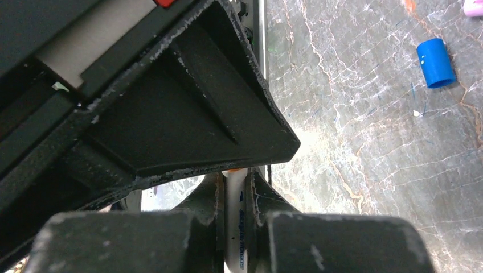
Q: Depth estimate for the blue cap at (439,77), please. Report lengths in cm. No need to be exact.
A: 16 cm
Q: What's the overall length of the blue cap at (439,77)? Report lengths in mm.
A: 33 mm
